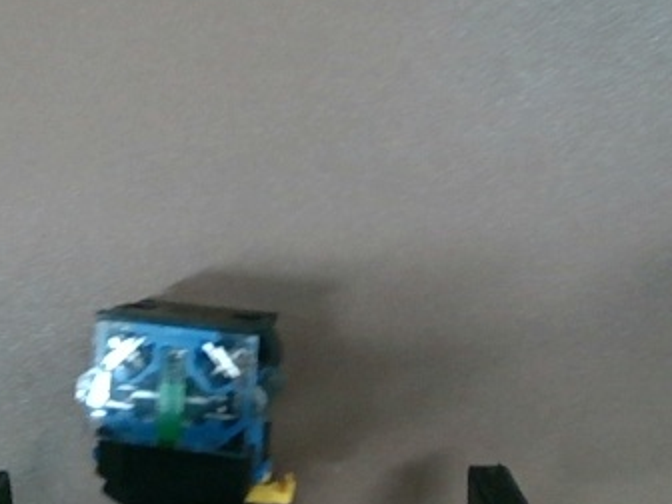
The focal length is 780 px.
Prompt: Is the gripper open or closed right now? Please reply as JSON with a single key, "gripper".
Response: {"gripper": "open"}

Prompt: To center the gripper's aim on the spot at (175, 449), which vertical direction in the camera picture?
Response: up

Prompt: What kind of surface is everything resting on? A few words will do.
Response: A plain, greyish-brown flat surface

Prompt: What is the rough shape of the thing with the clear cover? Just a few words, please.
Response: Boxy, roughly a cube

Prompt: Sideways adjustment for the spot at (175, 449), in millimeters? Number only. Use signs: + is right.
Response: -12

